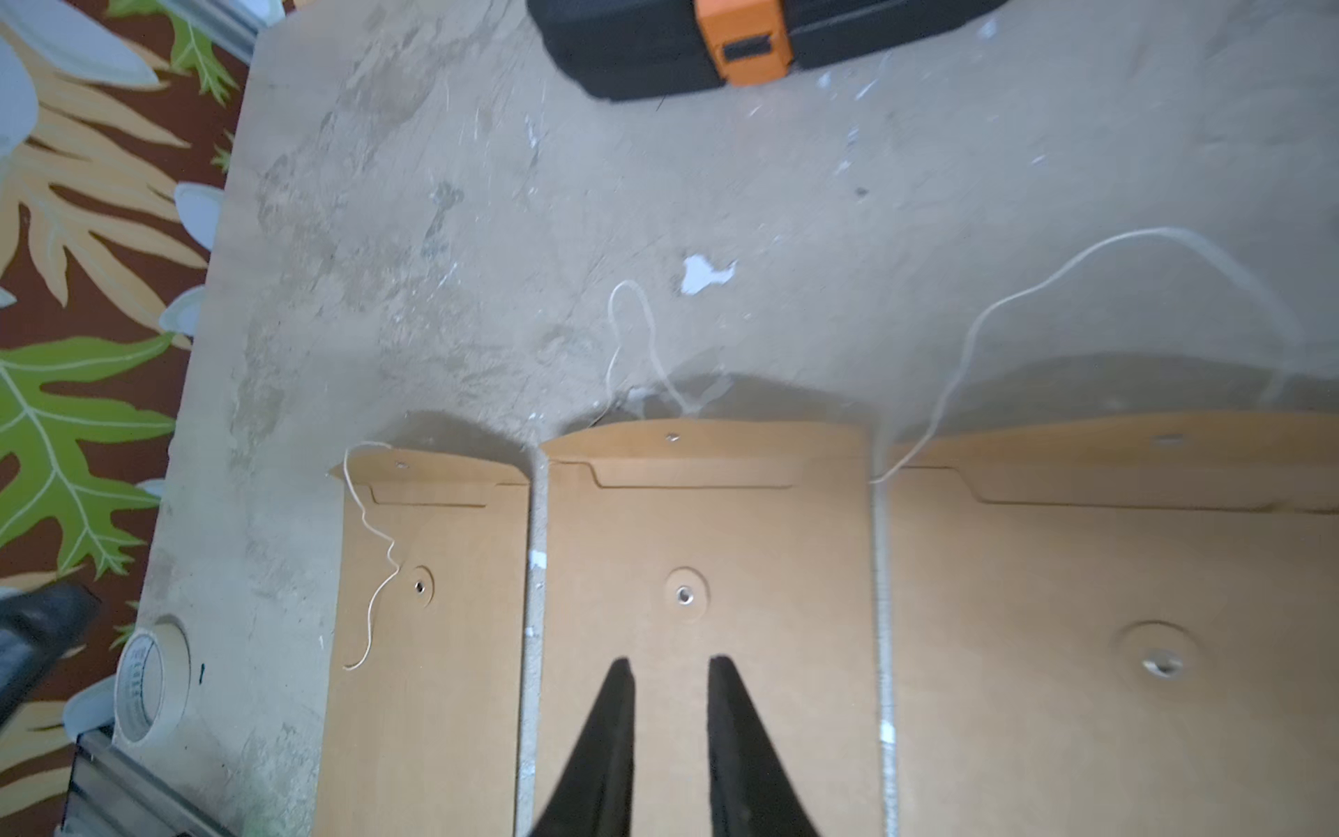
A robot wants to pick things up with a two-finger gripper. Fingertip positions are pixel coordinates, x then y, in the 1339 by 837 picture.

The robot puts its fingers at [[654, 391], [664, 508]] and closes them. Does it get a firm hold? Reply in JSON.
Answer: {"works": true}

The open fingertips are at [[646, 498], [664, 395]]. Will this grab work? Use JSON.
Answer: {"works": true}

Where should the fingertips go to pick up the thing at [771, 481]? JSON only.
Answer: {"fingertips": [[674, 390], [677, 511]]}

